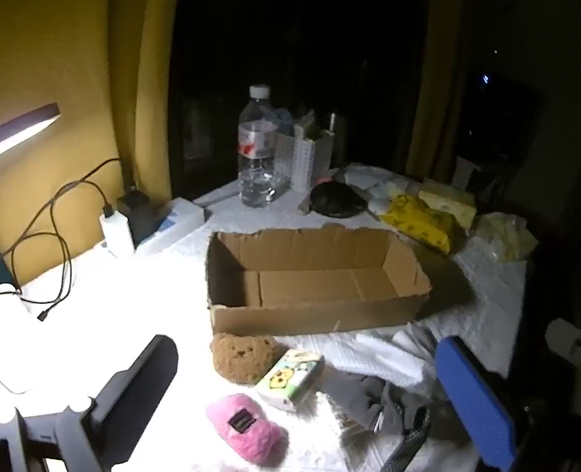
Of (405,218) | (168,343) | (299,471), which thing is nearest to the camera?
(168,343)

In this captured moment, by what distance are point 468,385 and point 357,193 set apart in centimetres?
57.6

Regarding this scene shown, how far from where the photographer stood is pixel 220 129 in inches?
24.69

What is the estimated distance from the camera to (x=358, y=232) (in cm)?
43.4

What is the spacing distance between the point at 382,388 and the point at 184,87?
1.821ft

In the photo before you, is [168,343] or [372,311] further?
[372,311]

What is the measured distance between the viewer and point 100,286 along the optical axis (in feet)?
1.252

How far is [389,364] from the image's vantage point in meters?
0.268

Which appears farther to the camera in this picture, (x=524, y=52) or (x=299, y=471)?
(x=524, y=52)

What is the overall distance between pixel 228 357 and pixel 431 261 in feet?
1.241

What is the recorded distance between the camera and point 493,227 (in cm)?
52.8

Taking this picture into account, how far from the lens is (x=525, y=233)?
0.514m

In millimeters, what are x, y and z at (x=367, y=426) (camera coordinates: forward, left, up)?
(226, -66, -164)

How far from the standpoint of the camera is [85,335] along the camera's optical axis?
31.5 cm

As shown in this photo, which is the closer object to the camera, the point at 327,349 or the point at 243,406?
the point at 243,406

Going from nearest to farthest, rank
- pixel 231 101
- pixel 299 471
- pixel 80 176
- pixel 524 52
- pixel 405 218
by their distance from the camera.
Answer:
1. pixel 299 471
2. pixel 80 176
3. pixel 405 218
4. pixel 231 101
5. pixel 524 52

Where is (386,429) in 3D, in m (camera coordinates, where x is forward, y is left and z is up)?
(0.219, -0.080, -0.164)

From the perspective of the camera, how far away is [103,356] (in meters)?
0.298

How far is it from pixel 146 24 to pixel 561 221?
2385 mm

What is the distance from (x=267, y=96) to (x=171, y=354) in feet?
1.553

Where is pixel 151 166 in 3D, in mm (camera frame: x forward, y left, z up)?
(440, 214, 109)

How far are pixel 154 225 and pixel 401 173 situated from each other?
81.0 centimetres

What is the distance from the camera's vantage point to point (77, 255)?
409 mm
